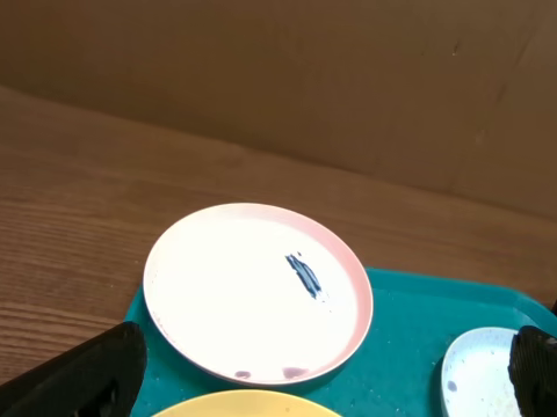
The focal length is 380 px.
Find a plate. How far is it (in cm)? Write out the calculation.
Pixel: (259, 299)
Edge pixels: (144, 294), (370, 294)
Span in the image = 370 - 144 = 226 px
Actual span ≈ 18.0 cm
Depth = focal length * actual span / span in the image = 380 * 18.0 / 226 = 30.3 cm
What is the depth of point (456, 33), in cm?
52.2
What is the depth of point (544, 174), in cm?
65.5
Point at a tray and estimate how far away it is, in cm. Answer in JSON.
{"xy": [428, 307], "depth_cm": 38.1}
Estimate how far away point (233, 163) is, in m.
0.537
